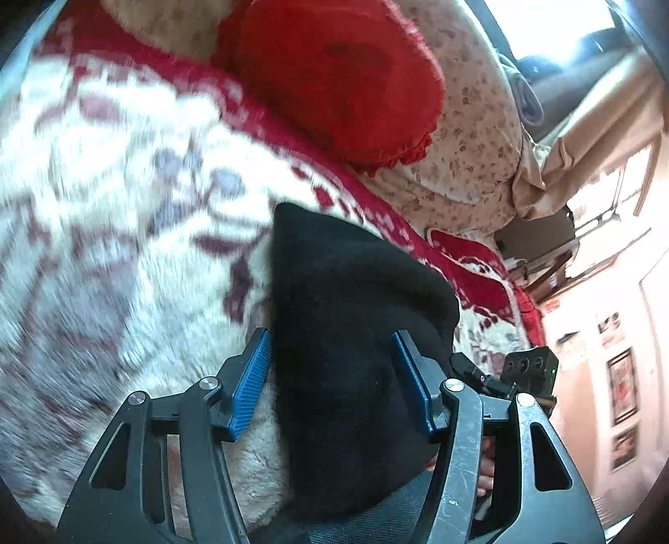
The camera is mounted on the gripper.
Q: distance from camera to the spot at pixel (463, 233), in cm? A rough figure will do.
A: around 76cm
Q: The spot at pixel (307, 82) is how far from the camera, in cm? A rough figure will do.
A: around 28cm
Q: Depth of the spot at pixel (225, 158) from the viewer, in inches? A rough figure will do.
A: around 6in
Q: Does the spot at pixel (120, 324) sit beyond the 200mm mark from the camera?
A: nope
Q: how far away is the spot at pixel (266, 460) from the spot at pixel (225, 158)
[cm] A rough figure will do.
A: around 19cm
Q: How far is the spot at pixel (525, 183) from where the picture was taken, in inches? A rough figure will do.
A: around 29in
